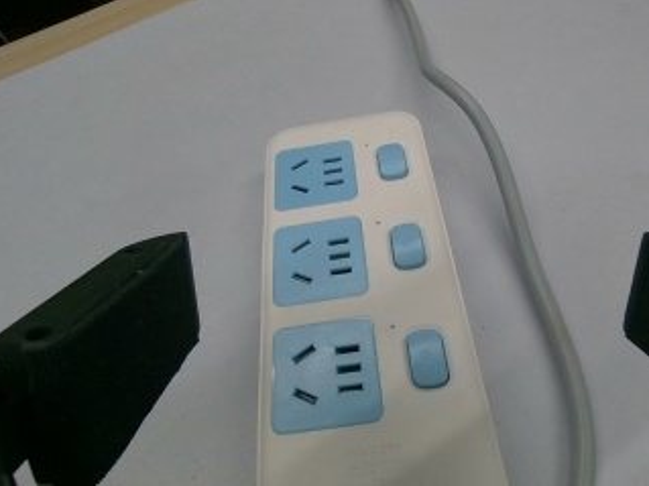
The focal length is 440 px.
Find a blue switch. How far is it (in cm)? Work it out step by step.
Position in the image: (424, 342)
Endpoints: (422, 330), (432, 386)
Size in pixels = √((432 - 422)² + (386 - 330)²) = 57 px
True size ≈ 1.8 cm
Depth = focal length · true size / size in pixels = 440 · 1.8 / 57 = 13.9 cm
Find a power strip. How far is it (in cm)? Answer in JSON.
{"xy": [373, 407], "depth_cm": 13.3}
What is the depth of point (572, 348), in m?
0.160
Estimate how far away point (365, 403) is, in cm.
13.4
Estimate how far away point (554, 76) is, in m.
0.242
